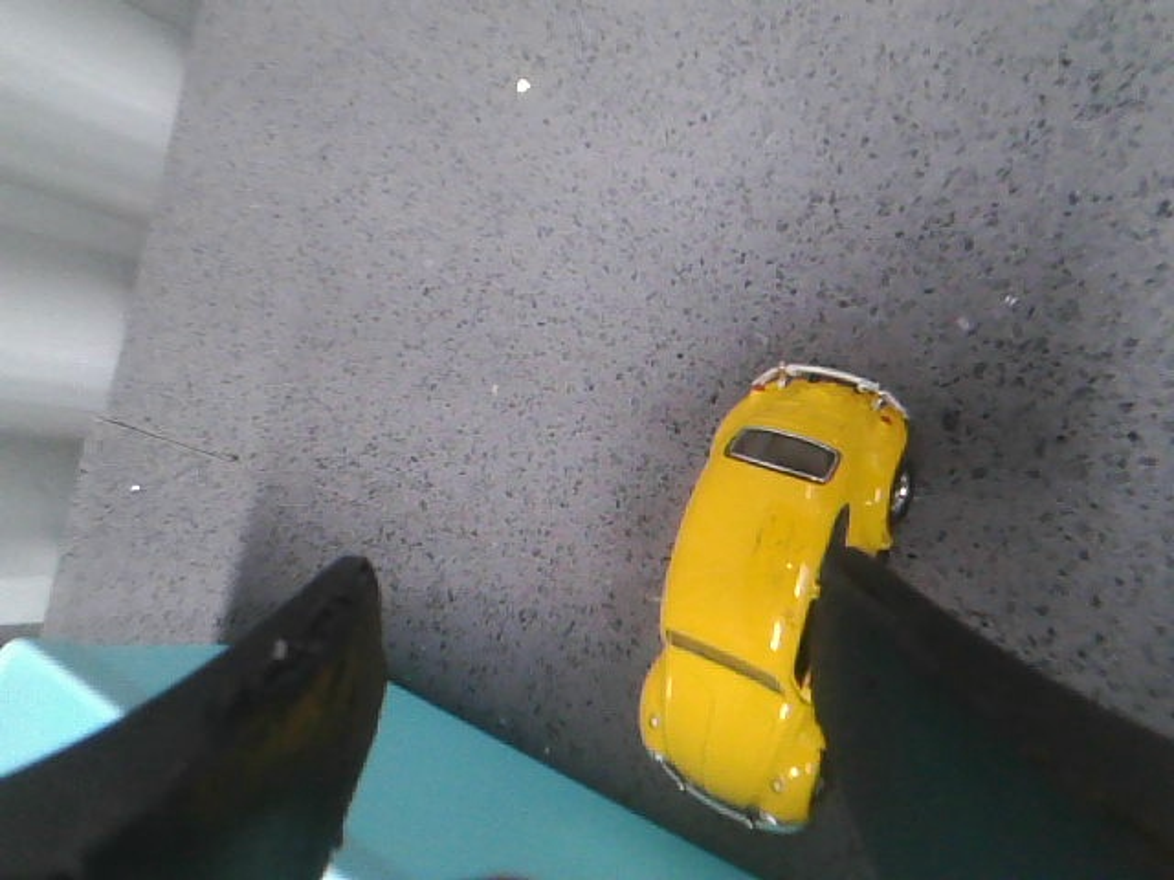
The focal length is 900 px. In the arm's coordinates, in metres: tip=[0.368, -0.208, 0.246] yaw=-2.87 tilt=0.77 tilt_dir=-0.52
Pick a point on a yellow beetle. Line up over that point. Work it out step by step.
Yellow beetle: pixel (804, 472)
Where the gripper would land: (866, 618)
Error right in the image ~ -0.004 m
Error up in the image ~ 0.032 m
Image right, in the arm's axes = (cos(yaw), sin(yaw)) = (cos(-2.87), sin(-2.87)) = (-0.963, -0.268)
Image up, in the arm's axes = (-sin(yaw), cos(yaw)) = (0.268, -0.963)
Move = error right * image right + error up * image up = -0.004 * (-0.963, -0.268) + 0.032 * (0.268, -0.963) = (0.012, -0.030) m
Goal = tip + move = (0.368, -0.208) + (0.012, -0.030) = (0.380, -0.238) m
Distance to move = sqrt(0.012**2 + (-0.030)**2) = 0.032 m
Already lined up (within 0.02 m)? 0.032 >= 0.02, so no
